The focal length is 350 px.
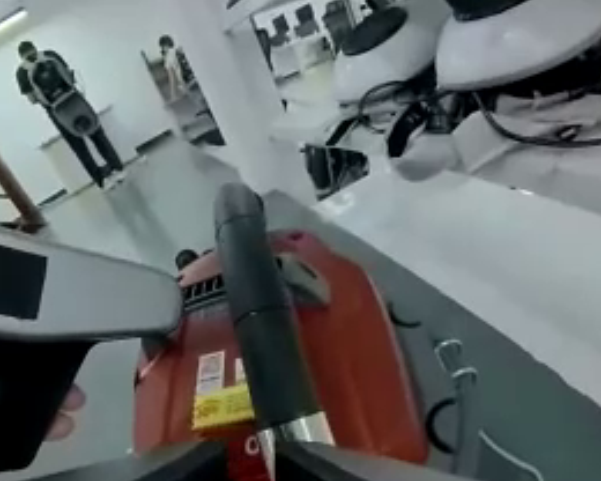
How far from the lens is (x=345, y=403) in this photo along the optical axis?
190mm

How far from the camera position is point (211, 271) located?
29.5cm

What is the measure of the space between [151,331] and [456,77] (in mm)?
574

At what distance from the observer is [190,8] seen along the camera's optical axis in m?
1.114

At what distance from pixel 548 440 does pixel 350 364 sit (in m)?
0.477

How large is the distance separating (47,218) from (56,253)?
4.021m

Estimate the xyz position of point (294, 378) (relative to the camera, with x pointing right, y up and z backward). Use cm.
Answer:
(-0.2, -6.2, -15.1)

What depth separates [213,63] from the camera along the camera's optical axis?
1233mm

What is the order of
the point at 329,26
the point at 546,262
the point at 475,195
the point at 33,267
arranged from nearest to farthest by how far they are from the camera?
the point at 33,267 → the point at 546,262 → the point at 475,195 → the point at 329,26

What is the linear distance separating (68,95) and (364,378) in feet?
11.526

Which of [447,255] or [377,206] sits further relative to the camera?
[377,206]

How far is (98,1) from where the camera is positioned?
10.670 ft

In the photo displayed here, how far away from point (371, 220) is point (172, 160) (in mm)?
2316

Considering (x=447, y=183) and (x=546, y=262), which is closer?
(x=546, y=262)

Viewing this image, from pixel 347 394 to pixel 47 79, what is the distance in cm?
360.3

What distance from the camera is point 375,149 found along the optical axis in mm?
728

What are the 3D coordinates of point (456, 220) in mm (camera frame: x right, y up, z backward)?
(523, 69, -1145)

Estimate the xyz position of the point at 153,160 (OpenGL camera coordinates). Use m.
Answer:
(-1.500, 0.848, -3.378)

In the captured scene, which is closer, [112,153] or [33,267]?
[33,267]

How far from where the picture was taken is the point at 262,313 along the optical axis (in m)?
0.168

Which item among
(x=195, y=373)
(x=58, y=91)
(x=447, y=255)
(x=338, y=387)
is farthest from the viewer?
(x=58, y=91)

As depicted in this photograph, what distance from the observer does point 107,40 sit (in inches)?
136.28

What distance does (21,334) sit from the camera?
7.3 centimetres
